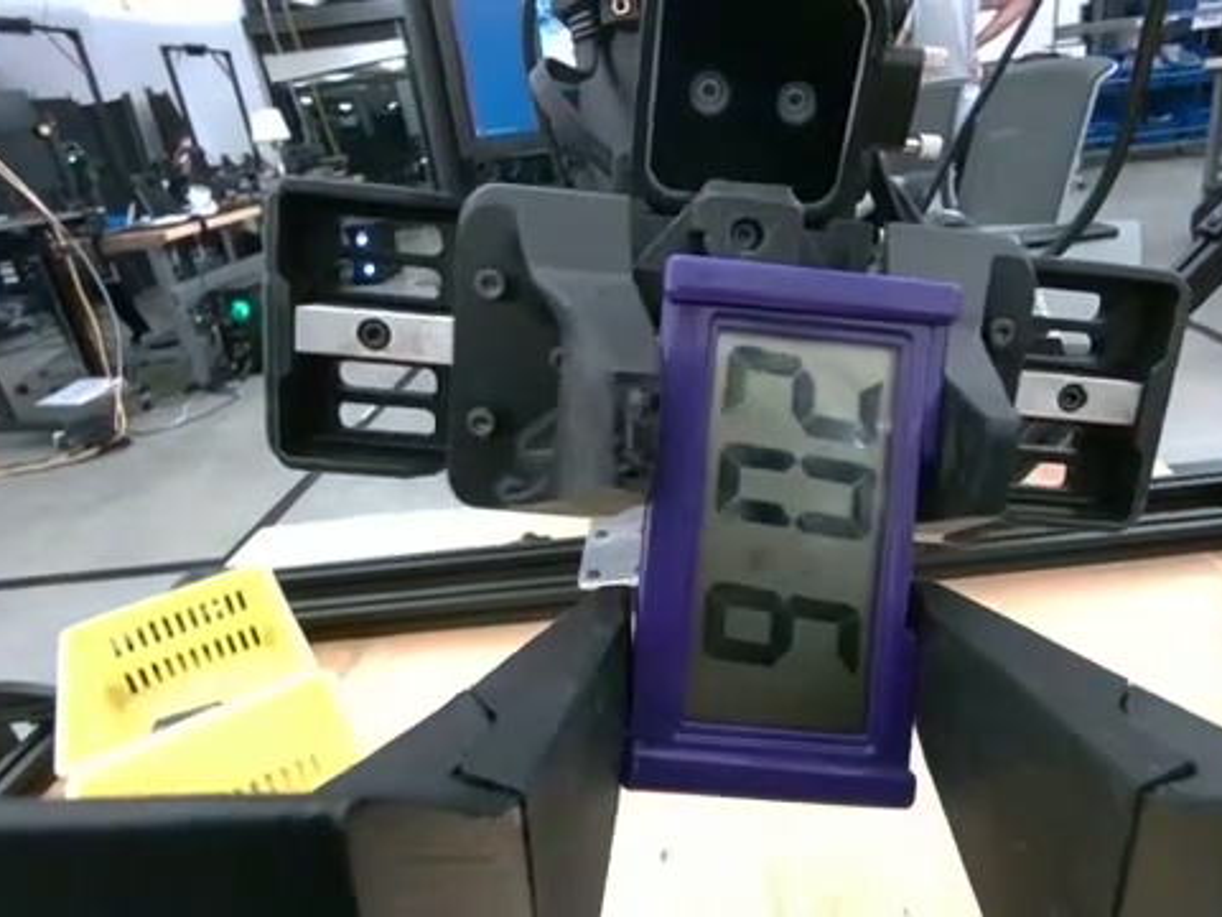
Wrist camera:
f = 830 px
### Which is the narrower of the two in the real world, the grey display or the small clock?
The grey display.

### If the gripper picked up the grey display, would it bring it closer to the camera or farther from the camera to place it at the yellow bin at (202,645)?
Farther.

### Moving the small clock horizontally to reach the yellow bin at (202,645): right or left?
Left.

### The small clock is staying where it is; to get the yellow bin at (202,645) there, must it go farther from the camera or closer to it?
Closer.

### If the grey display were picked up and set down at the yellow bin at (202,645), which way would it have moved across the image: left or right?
Left.

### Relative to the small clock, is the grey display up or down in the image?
Down.

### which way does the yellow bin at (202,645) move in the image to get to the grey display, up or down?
Up.

